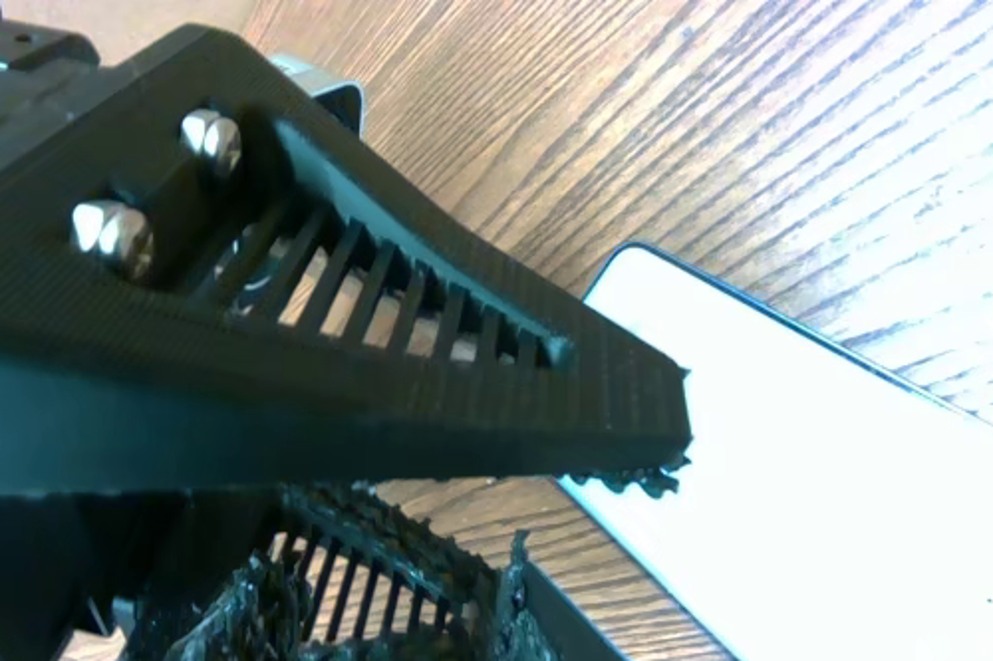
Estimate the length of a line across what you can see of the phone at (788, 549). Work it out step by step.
Actual size ≈ 8.2 cm
Endpoints: (733, 654), (883, 372)
Size in the image = √((883 - 733)² + (654 - 372)²) = 319 px
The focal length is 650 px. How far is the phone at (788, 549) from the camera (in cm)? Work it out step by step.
Depth = focal length × actual size / size in the image = 650 × 8.2 / 319 = 16.7 cm
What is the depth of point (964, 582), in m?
0.14
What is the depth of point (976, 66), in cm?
14.6
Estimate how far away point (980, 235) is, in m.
0.14
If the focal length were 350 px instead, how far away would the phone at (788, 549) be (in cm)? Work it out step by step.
Depth = focal length × actual size / size in the image = 350 × 8.2 / 319 = 9.0 cm
